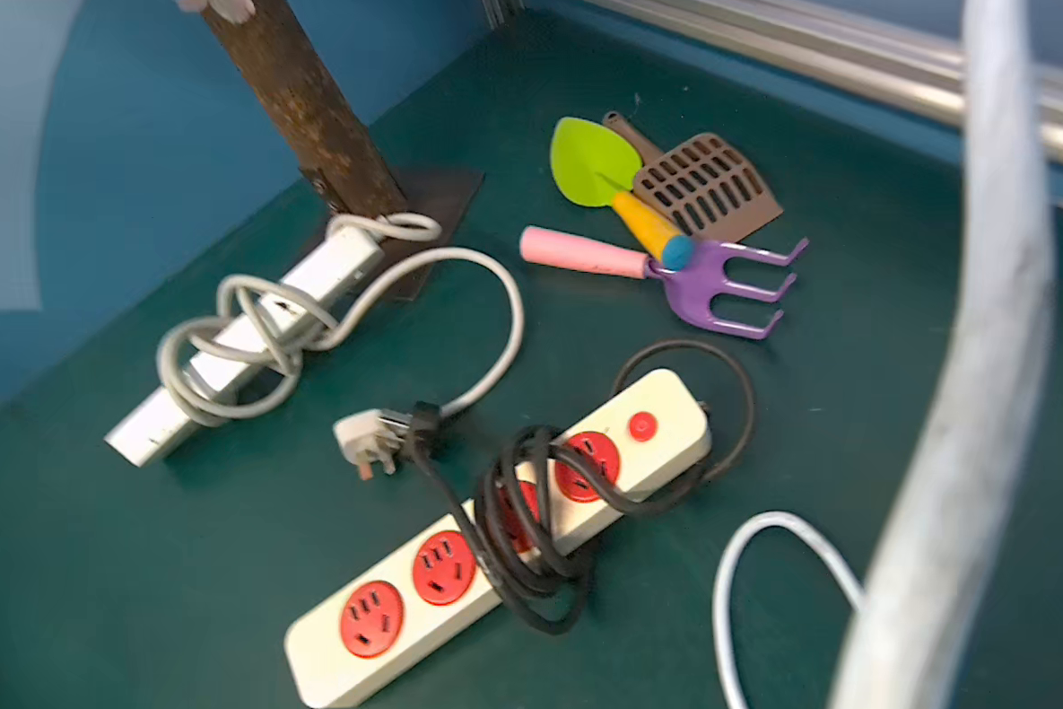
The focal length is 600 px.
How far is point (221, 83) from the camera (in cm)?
55.5
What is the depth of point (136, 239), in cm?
57.0
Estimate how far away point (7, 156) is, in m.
0.487
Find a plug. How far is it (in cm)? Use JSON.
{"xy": [370, 433], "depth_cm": 39.8}
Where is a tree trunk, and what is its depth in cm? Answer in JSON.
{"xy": [268, 48], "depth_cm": 39.3}
